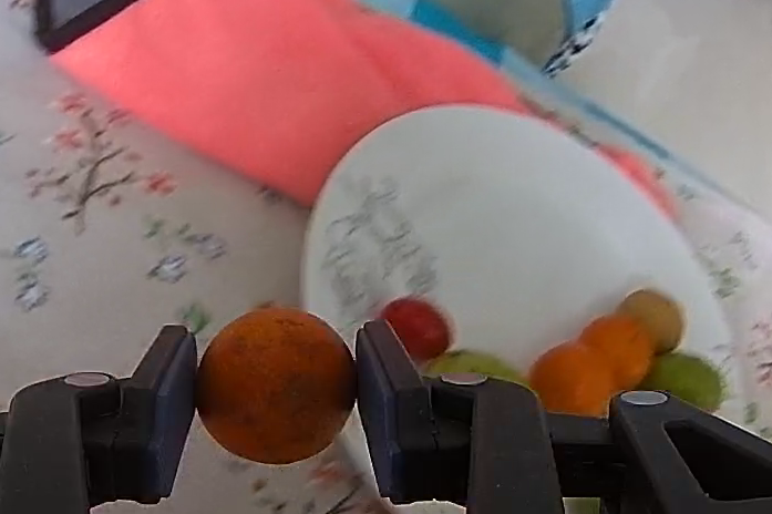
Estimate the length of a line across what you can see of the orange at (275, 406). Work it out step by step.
True span: about 2.7 cm
Edge pixels: (275, 308), (275, 464)
Span in pixels = 464 - 308 = 156 px
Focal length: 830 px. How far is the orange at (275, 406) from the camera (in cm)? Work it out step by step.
Distance = focal length * true span / span in pixels = 830 * 2.7 / 156 = 14.4 cm
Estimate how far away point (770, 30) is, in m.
1.456
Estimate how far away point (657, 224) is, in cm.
34.7
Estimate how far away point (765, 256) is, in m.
0.404
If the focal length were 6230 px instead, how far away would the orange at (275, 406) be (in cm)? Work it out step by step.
Distance = focal length * true span / span in pixels = 6230 * 2.7 / 156 = 107.8 cm
